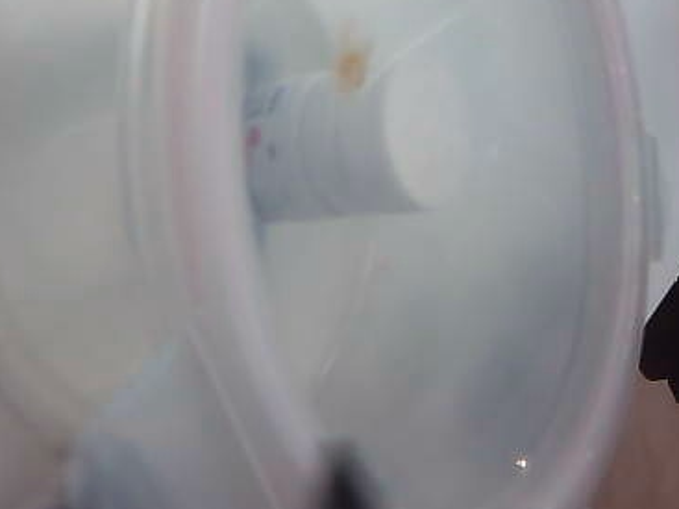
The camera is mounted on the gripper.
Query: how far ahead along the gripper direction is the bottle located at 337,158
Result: 3.3 inches
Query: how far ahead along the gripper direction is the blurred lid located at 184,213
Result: 0.9 inches
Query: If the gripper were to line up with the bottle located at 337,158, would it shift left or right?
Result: right
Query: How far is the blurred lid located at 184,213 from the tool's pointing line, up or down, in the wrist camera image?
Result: 0.8 inches up
